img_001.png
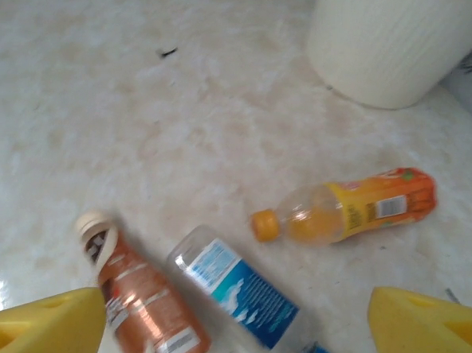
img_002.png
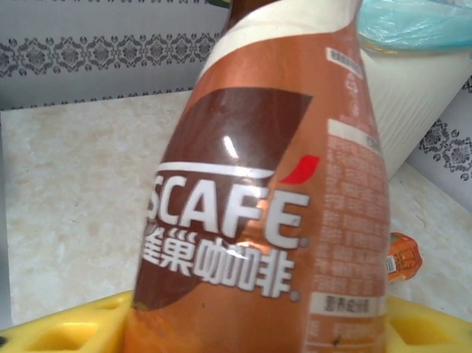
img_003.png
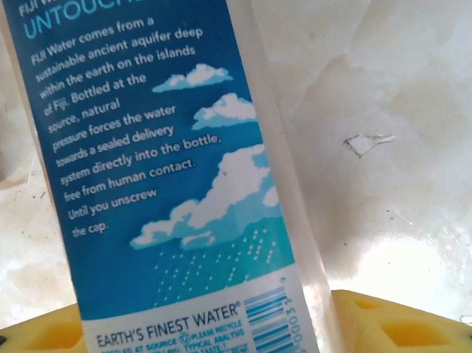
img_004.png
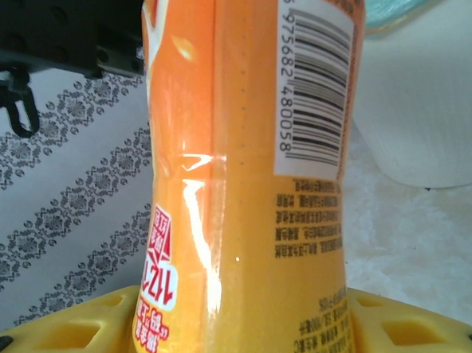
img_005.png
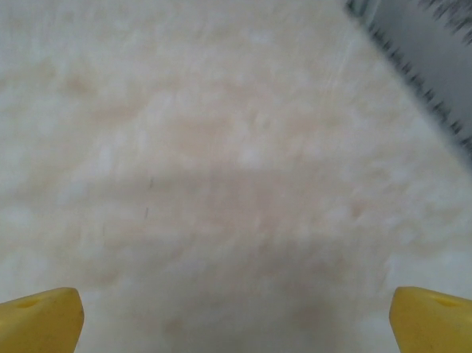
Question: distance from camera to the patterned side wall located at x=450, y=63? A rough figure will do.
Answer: approx. 0.36 m

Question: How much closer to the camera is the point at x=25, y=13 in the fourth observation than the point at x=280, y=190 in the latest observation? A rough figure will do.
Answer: 0.12 m

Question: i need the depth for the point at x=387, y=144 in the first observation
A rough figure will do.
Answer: approx. 0.45 m

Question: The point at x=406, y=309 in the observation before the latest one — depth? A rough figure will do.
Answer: approx. 0.07 m

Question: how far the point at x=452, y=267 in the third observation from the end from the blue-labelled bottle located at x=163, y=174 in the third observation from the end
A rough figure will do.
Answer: approx. 0.11 m

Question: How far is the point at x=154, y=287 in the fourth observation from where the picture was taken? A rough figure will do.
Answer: approx. 0.06 m

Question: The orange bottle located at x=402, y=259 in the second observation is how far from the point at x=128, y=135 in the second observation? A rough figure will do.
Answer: approx. 0.48 m

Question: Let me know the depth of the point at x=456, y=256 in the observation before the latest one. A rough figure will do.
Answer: approx. 0.35 m

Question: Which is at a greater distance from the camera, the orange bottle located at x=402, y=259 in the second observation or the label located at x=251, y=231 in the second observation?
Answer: the orange bottle

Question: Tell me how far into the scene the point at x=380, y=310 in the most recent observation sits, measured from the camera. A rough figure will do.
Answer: approx. 0.18 m

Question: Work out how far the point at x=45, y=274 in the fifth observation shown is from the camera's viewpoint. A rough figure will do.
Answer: approx. 0.18 m

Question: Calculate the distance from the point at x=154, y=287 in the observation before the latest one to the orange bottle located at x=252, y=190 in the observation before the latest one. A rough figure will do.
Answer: approx. 0.03 m

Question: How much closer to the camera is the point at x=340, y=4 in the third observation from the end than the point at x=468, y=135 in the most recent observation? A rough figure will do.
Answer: 0.24 m

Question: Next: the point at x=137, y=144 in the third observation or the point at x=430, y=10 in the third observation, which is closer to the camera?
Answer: the point at x=137, y=144 in the third observation

